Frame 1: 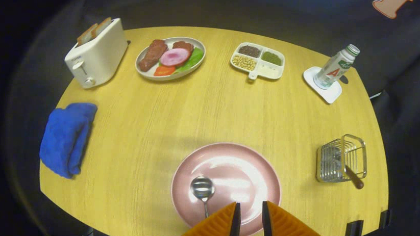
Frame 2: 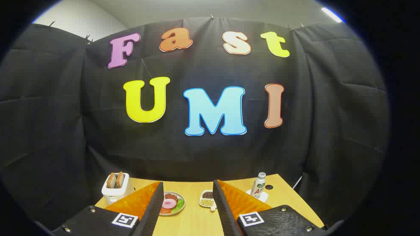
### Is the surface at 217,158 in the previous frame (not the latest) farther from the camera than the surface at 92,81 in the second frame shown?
no

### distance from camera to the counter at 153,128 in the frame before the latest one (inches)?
about 13.8 inches

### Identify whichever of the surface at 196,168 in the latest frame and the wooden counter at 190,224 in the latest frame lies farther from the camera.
the surface at 196,168 in the latest frame

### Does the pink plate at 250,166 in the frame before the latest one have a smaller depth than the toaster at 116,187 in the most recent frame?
yes

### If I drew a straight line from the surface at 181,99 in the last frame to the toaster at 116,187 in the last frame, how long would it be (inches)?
about 23.3 inches

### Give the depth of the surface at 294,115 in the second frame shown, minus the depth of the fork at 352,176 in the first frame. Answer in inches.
24.4 inches

